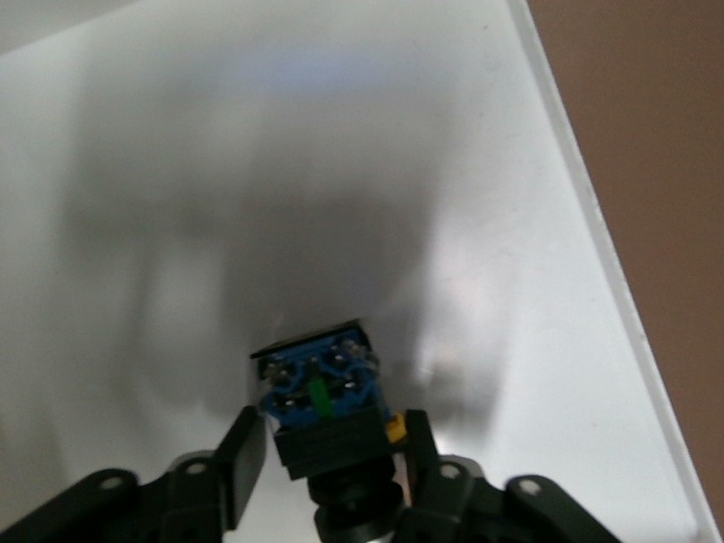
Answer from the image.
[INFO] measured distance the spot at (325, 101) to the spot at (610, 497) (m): 0.176
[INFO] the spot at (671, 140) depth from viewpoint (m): 0.159
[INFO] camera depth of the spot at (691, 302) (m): 0.161
